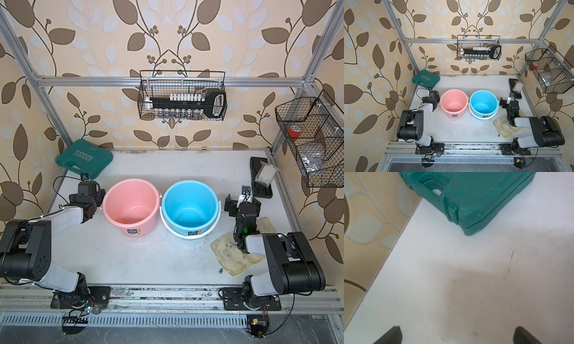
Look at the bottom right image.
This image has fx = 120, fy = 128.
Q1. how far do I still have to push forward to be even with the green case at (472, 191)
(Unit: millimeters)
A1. Still 137 millimeters.

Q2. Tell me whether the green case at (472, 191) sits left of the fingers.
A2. No

